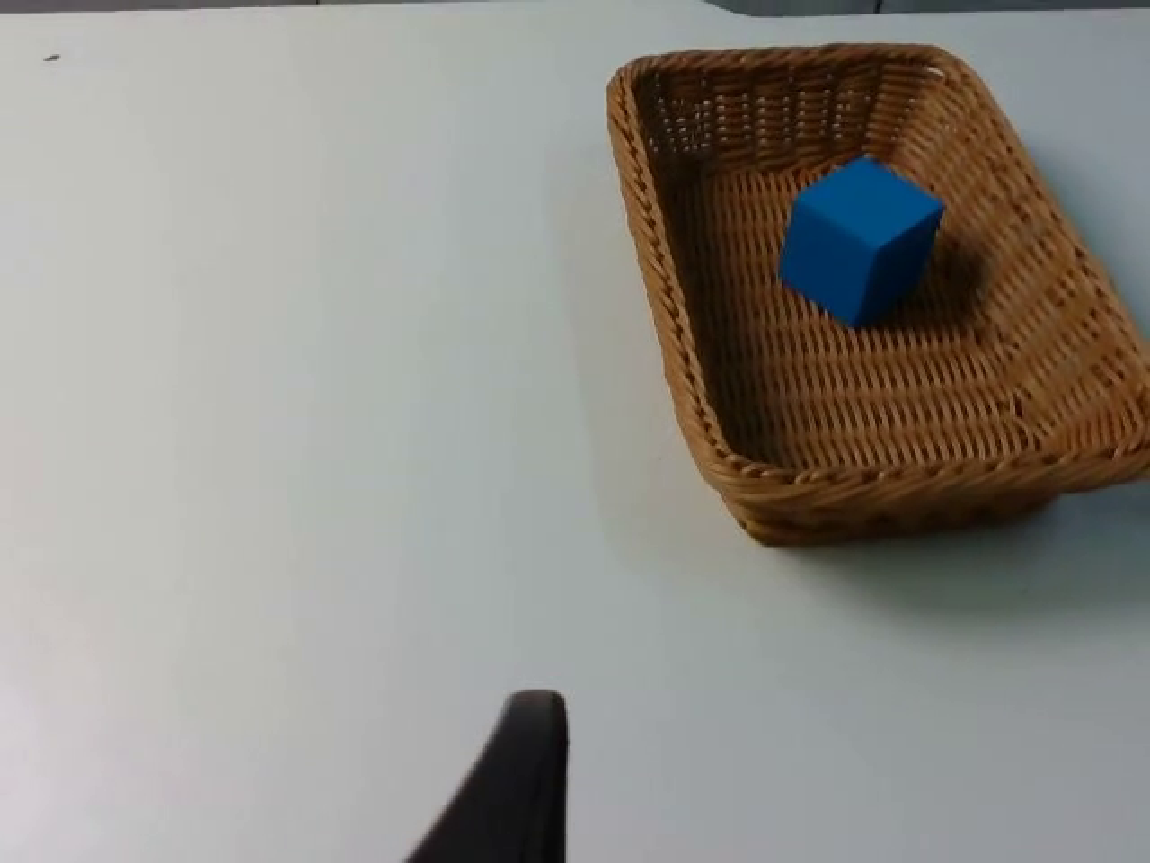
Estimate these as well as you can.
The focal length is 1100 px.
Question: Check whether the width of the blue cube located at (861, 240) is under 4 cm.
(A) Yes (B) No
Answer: (B) No

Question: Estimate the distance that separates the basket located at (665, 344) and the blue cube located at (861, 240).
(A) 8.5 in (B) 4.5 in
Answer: (B) 4.5 in

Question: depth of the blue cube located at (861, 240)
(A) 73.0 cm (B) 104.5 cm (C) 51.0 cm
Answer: (C) 51.0 cm

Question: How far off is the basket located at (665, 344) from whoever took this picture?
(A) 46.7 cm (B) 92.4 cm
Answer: (A) 46.7 cm

